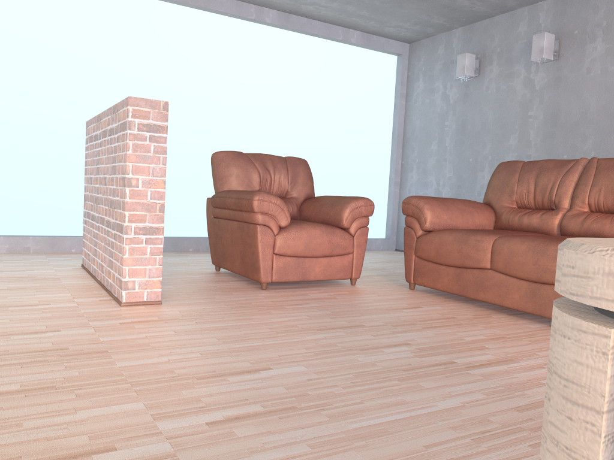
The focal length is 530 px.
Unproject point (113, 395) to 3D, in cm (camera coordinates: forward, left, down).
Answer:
(156, 57, 49)

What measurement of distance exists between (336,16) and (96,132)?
3074 mm

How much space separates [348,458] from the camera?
4.15 ft

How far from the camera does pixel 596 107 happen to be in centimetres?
434

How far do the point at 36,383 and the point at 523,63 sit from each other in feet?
15.8

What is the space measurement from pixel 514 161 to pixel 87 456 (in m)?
3.56

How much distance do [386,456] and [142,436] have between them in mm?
600

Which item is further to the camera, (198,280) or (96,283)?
(198,280)

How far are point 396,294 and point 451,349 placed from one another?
124cm

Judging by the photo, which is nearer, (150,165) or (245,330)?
(245,330)

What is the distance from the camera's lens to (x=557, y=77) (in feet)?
15.2

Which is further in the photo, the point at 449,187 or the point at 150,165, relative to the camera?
the point at 449,187

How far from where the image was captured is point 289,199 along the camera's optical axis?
4.09m

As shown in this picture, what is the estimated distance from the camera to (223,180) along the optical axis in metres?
3.88

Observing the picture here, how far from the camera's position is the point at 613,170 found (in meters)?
3.22

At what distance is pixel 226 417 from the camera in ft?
4.76

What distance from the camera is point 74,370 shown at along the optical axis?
1.75 m

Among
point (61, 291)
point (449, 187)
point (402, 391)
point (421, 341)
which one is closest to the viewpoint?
point (402, 391)

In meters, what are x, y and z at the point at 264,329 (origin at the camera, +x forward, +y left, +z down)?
(2.40, 0.19, 0.45)

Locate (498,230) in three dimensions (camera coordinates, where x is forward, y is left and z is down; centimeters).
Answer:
(347, -125, 0)

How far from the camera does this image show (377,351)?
216 centimetres

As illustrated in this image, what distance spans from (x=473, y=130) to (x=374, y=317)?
3332 mm

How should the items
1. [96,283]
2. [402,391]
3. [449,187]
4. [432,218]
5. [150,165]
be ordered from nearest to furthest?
1. [402,391]
2. [150,165]
3. [96,283]
4. [432,218]
5. [449,187]
